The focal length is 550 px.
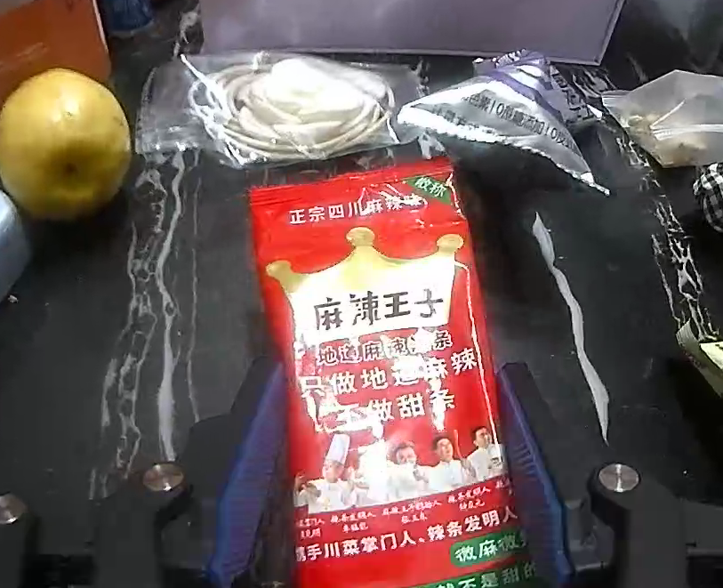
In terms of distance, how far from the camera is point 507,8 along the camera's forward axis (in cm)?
24.2

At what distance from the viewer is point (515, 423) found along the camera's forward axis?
10.1cm

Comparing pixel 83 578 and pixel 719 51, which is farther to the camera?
pixel 719 51

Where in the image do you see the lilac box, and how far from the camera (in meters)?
(414, 4), 0.240 meters

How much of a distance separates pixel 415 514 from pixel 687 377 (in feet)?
0.398

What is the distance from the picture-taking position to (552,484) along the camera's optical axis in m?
0.080

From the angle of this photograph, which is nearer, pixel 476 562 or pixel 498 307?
pixel 476 562

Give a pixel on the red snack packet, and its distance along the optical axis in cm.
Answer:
[388,386], 11.9 cm

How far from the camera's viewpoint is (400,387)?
4.69 inches

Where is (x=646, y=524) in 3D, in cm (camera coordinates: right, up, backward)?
(4.1, -3.5, -6.7)

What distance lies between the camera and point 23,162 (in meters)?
0.155

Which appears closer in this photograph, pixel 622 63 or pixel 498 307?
pixel 498 307

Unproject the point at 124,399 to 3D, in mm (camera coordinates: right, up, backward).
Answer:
(-73, -34, -156)

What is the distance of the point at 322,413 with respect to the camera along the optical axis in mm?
117

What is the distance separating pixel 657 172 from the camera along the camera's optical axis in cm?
22.6

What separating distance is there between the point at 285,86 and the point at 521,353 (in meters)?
0.142

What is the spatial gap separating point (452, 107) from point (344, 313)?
7.6cm

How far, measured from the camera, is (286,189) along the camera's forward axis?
15.4 cm

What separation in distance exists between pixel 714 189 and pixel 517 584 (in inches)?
6.86
